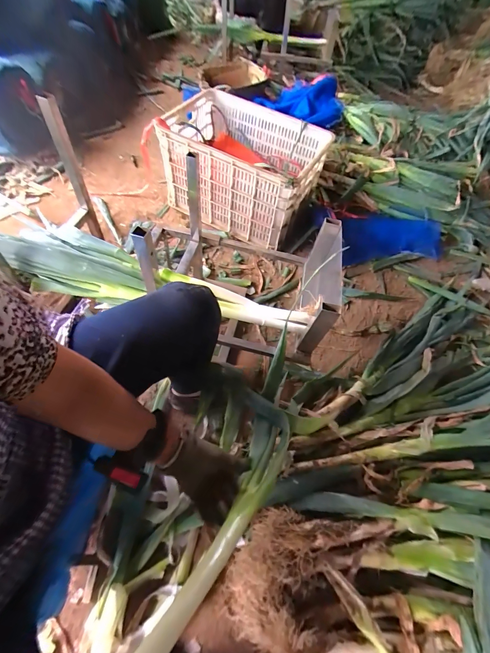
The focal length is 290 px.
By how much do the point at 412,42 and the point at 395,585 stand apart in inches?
102.32

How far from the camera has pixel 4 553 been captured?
29.8cm

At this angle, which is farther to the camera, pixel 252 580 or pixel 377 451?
pixel 377 451

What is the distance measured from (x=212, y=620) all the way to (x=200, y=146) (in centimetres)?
117.8

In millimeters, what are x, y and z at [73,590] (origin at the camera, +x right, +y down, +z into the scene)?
(-326, 500, 559)

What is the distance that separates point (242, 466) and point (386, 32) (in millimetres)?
2200

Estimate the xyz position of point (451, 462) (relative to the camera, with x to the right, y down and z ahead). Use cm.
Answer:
(48.0, 31.5, 68.4)

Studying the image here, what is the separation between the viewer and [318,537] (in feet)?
1.813

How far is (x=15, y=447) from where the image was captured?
1.073 feet

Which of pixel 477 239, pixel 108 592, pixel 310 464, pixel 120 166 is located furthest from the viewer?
pixel 120 166

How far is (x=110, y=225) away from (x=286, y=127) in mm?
725

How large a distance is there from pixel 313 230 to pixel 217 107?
0.598 metres

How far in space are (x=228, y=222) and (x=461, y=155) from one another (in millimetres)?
1014

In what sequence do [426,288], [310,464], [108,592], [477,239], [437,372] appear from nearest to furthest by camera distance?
[108,592], [310,464], [437,372], [426,288], [477,239]

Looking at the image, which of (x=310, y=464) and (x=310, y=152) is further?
(x=310, y=152)

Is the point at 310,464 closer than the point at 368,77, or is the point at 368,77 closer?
the point at 310,464

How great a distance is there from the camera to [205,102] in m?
1.110

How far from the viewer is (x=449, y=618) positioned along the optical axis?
20.53 inches

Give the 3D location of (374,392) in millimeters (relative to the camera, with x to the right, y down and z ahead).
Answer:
(357, 181, 810)

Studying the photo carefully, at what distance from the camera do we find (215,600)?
22.45 inches

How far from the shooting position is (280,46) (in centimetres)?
185.6

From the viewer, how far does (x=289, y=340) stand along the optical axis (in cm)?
91.4

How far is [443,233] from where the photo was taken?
45.56 inches
